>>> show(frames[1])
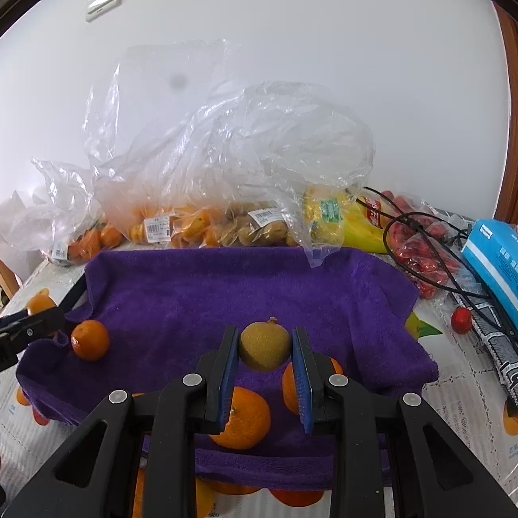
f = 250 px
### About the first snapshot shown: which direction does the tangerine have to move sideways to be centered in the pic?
Right.

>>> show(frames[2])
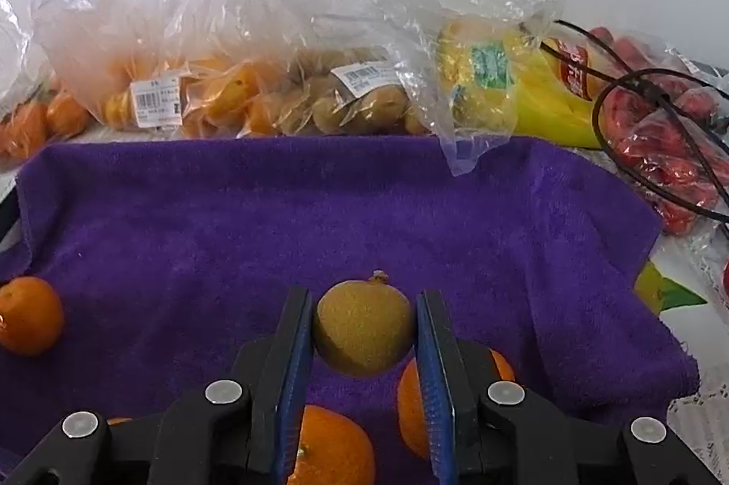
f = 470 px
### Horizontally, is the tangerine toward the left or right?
Left.

